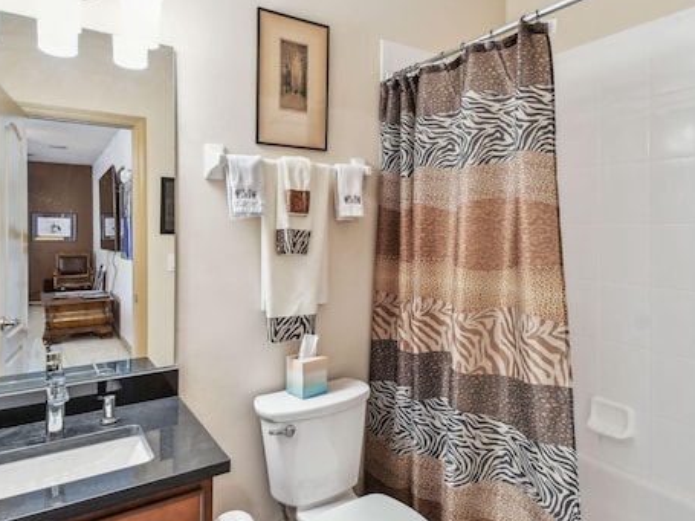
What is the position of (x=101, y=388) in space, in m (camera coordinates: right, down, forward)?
(-0.74, 0.38, 1.47)

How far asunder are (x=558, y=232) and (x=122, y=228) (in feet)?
4.36

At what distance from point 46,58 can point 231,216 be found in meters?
0.68

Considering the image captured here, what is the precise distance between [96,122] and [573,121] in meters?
1.79

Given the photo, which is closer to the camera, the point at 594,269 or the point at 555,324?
the point at 555,324

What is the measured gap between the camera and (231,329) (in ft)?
5.57

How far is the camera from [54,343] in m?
1.45

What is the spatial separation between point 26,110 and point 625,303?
210cm

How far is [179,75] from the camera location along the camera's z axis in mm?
1545

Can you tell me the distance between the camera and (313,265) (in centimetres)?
175

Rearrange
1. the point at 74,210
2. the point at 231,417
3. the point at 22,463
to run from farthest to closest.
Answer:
the point at 231,417
the point at 74,210
the point at 22,463

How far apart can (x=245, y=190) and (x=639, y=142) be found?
56.9 inches

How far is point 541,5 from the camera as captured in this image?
2136 millimetres

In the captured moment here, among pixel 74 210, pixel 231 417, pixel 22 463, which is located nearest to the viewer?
pixel 22 463

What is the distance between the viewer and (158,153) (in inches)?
60.4

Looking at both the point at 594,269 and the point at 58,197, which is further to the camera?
the point at 594,269

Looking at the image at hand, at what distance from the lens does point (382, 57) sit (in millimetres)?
1951

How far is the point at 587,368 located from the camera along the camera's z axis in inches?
75.9

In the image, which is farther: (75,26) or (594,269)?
(594,269)

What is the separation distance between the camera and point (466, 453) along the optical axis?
1.65 meters

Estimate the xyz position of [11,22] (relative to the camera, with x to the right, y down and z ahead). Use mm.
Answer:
(-928, -660, 1311)

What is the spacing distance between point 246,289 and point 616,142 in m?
1.51

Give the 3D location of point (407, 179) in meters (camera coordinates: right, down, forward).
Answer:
(0.24, -0.33, 1.89)
